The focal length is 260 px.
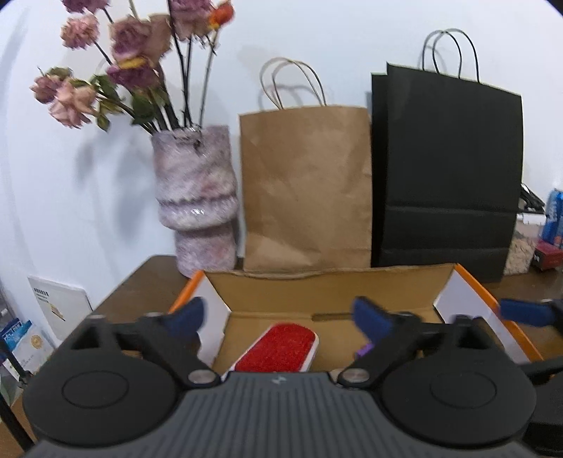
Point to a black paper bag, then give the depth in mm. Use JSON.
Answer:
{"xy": [447, 169], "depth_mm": 305}

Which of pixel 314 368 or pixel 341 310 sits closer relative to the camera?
pixel 314 368

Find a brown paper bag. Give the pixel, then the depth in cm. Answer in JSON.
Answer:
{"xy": [306, 183], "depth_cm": 38.1}

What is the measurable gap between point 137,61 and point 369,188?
35.3 cm

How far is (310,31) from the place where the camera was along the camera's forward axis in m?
0.347

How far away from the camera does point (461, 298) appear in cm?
25.7

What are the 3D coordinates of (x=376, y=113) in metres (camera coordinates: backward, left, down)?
(-0.344, -0.144, -0.182)

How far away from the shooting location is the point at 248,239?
1.450ft

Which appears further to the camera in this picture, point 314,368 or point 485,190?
point 485,190

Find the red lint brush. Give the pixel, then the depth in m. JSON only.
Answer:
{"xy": [282, 347], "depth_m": 0.219}

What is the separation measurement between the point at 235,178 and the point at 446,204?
327 mm

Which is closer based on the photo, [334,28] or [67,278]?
[334,28]

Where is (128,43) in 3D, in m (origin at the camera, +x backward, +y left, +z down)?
(-0.196, 0.167, -0.211)

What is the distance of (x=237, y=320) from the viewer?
0.317 metres

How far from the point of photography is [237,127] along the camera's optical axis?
42.5 cm

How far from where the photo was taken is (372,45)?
0.342 metres

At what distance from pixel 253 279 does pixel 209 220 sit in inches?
4.71

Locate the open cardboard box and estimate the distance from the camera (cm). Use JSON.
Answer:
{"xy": [327, 287], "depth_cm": 30.4}

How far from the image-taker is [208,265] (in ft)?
1.330

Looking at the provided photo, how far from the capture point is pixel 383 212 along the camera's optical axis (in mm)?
348

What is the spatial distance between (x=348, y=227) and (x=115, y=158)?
49.3 centimetres
